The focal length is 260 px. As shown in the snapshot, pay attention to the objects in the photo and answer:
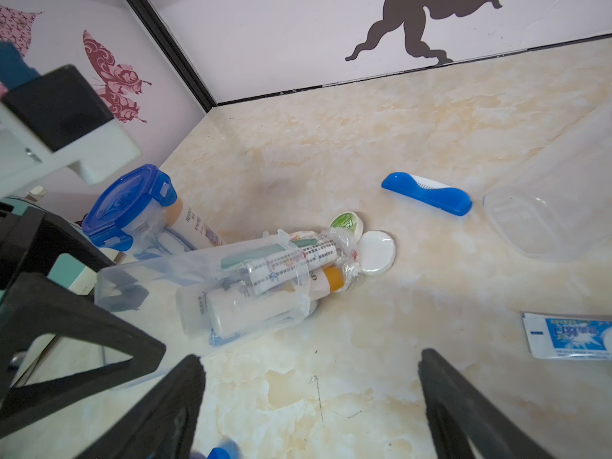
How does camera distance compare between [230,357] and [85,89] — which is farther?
[230,357]

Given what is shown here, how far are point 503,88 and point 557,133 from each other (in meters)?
0.10

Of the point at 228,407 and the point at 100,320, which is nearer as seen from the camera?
the point at 100,320

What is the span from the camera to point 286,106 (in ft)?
1.82

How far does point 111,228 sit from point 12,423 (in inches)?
5.74

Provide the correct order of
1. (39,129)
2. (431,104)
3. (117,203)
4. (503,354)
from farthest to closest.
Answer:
(431,104)
(117,203)
(503,354)
(39,129)

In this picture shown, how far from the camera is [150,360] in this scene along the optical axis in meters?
0.15

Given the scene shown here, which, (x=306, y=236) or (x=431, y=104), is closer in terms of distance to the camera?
(x=306, y=236)

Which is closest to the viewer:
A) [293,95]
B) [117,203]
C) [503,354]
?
[503,354]

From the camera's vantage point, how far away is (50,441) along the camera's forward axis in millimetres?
314

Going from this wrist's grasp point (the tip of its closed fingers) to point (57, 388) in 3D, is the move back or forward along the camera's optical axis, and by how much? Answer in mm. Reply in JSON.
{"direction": "forward", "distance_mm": 31}

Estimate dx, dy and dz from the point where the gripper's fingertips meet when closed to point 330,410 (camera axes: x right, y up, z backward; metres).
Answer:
(0.018, -0.090, -0.118)

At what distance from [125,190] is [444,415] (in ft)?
0.99

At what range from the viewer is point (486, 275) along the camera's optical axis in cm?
22.1

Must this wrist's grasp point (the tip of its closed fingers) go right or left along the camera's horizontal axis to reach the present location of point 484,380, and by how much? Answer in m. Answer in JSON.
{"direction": "right", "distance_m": 0.126}

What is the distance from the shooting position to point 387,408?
0.20m

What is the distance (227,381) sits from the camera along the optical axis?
26.5 cm

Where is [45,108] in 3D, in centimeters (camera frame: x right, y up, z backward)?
(-11.4, 4.9, -11.3)

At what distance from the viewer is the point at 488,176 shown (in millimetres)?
272

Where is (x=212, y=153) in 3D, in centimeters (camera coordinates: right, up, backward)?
(-20.8, 15.8, -57.2)

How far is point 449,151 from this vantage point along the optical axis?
0.31 meters

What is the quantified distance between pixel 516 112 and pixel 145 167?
0.43 metres

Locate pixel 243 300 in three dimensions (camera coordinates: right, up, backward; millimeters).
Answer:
(-46, -48, -192)

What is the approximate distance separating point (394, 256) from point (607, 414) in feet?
0.53

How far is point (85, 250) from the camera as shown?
7.08 inches

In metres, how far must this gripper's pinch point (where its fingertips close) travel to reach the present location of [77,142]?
0.14

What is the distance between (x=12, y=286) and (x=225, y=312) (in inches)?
4.09
